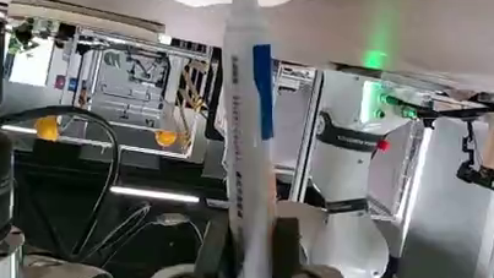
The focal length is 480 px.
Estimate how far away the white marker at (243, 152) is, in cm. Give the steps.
Real size ≈ 1.2 cm
Opposite edges: (227, 153), (270, 151)
Size in pixels = √((270 − 227)² + (153 − 151)²) = 43 px
Distance from the camera = focal length × real size ÷ size in pixels = 480 × 1.2 ÷ 43 = 13.4 cm
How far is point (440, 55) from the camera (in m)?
0.370
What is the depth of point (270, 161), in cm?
13.7
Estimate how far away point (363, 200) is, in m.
0.868
